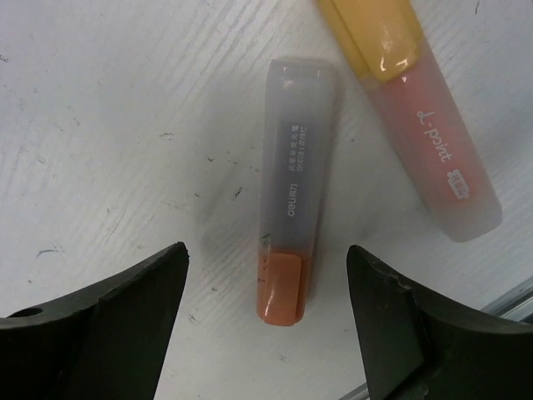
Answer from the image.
<question>How far laterally do the gripper fingers have to travel to be aligned with the yellow cap at <379, 32>?</question>
<answer>Right 0.035 m.</answer>
<question>Moving forward 0.01 m along where it's aimed, does the hand stay short of the yellow cap at <379, 32>?</question>
<answer>Yes.</answer>
